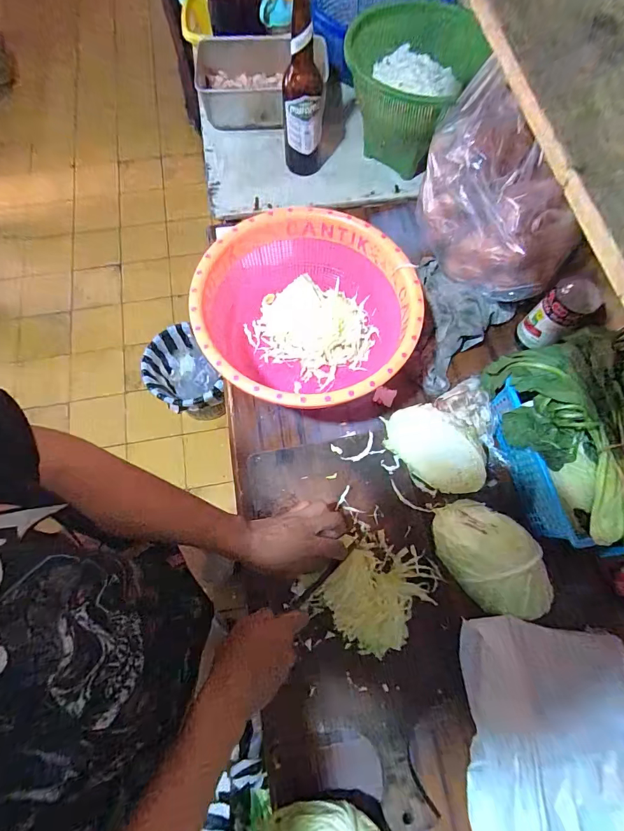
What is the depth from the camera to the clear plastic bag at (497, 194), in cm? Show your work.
Edges: (446, 111), (538, 296)
Physical size parallel to the image plane ≈ 33.7 cm
Apparent size = sqrt((538 - 446)^2 + (296 - 111)^2) = 207 px
Focal length ≈ 390 px
Depth = focal length * physical size / apparent size = 390 * 33.7 / 207 = 63.5 cm
